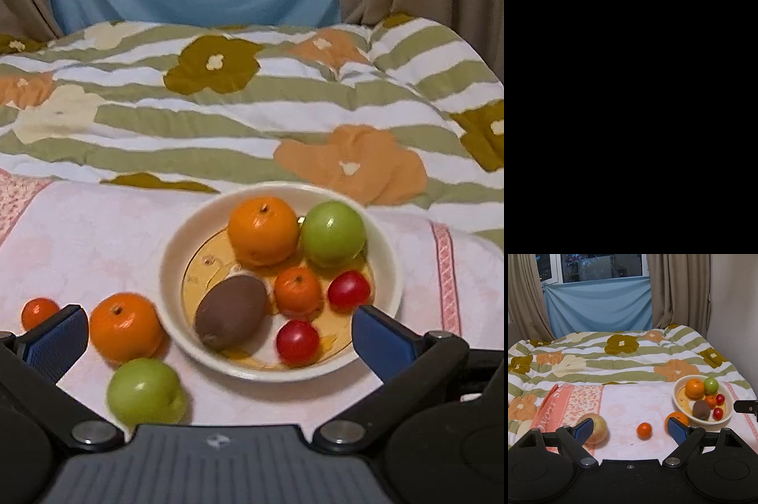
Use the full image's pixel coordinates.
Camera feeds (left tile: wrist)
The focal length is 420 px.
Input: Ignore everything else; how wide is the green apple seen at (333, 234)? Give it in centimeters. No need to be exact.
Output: 5 centimeters
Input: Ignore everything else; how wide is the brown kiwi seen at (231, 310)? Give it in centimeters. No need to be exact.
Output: 6 centimeters
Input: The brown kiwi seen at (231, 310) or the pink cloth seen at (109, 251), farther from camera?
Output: The pink cloth
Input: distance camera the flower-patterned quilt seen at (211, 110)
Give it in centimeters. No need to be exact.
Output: 91 centimeters
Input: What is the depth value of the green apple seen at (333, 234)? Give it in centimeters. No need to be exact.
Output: 33 centimeters
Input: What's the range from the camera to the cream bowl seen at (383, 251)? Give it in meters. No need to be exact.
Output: 0.33 meters
